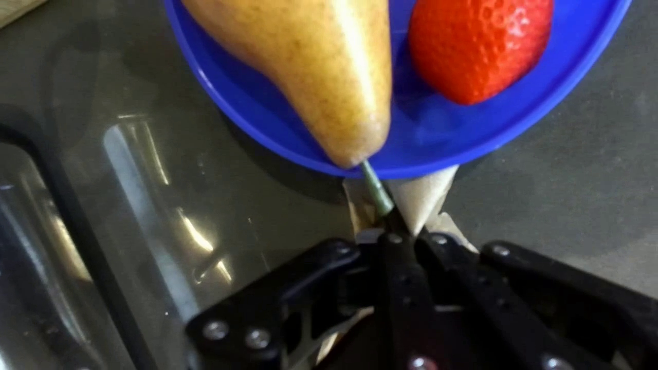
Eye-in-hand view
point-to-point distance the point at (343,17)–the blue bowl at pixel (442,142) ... 5.3 cm
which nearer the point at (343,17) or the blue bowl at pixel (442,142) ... the point at (343,17)
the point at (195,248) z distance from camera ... 20.4 cm
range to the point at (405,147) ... 13.3 cm
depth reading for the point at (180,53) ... 17.7 cm
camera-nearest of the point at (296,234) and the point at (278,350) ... the point at (278,350)
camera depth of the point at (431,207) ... 13.7 cm
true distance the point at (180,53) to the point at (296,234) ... 10.2 cm
